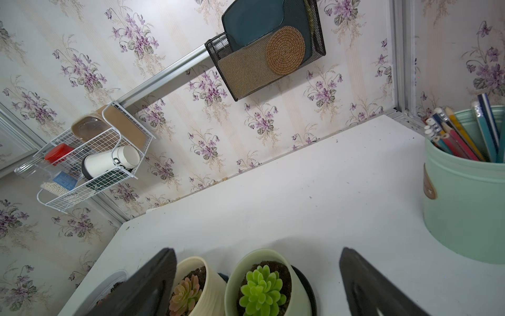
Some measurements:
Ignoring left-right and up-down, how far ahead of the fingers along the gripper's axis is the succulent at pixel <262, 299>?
About 6.3 cm
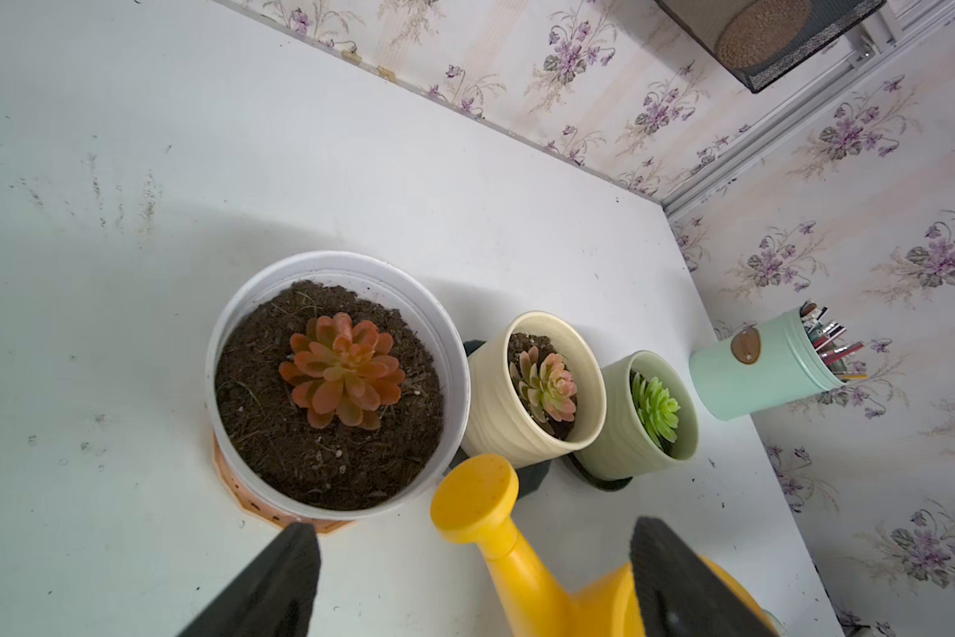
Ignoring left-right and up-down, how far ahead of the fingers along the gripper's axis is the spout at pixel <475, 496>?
About 6.7 cm
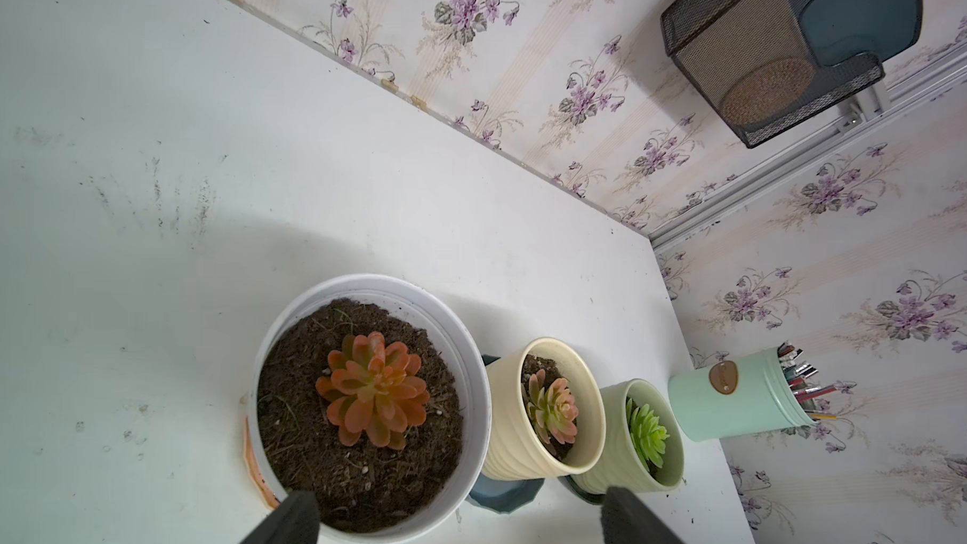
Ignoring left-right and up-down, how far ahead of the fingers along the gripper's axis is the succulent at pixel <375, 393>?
About 8.6 cm
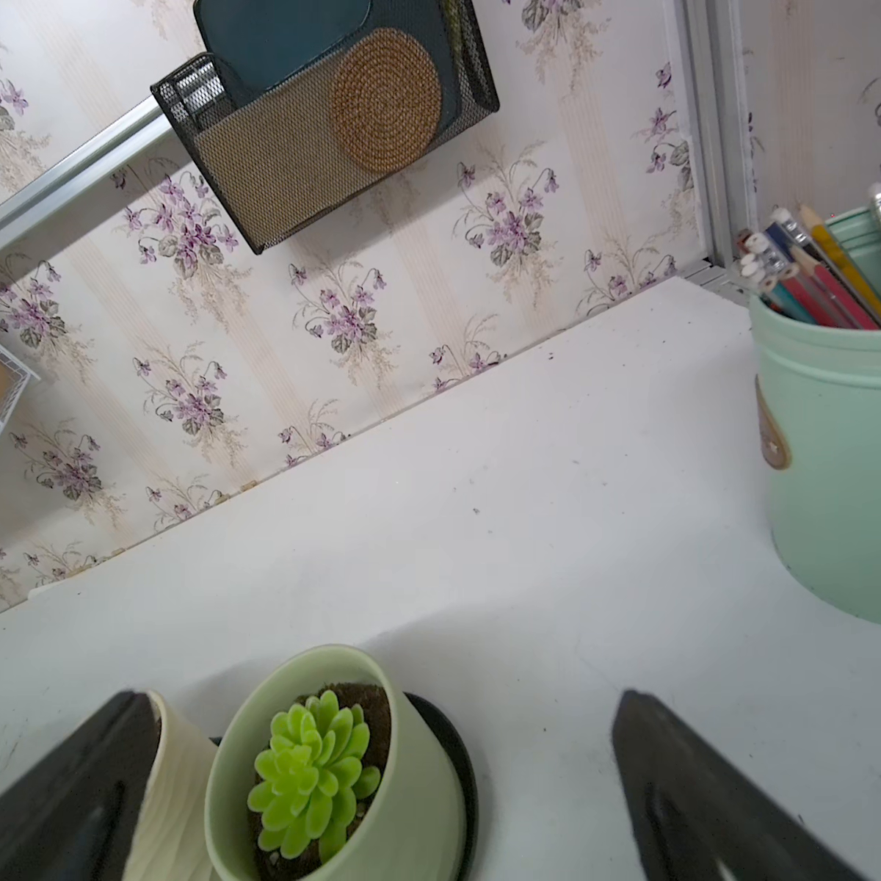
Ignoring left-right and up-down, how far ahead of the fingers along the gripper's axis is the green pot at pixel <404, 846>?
About 5.0 cm
